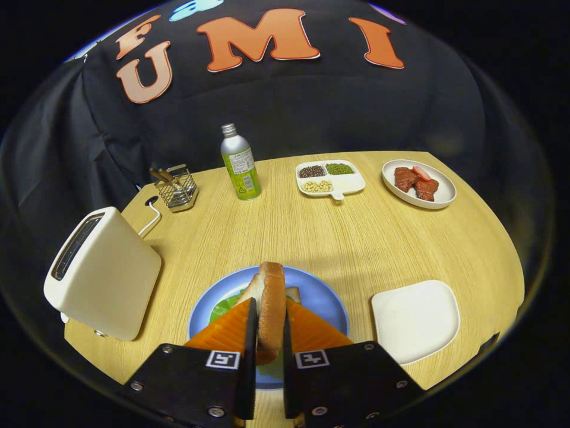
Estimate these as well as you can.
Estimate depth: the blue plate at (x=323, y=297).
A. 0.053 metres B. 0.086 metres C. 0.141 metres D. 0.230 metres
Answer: D.
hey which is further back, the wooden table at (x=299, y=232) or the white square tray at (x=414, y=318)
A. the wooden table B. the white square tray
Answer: A.
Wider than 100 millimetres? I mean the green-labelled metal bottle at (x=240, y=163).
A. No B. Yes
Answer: A.
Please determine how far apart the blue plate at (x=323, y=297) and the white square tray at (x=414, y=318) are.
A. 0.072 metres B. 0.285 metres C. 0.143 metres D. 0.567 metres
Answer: C.
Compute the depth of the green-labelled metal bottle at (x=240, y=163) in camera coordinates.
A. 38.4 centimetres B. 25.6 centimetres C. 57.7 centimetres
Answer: A.
